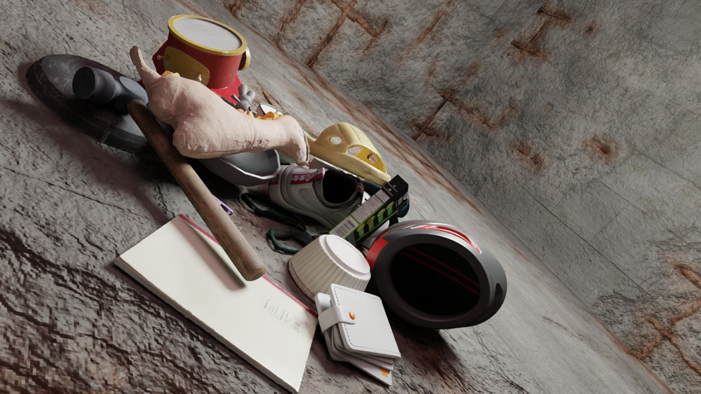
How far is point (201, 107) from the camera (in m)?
0.67
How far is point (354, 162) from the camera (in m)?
0.85
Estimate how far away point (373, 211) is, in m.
0.80
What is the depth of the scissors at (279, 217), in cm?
80.8
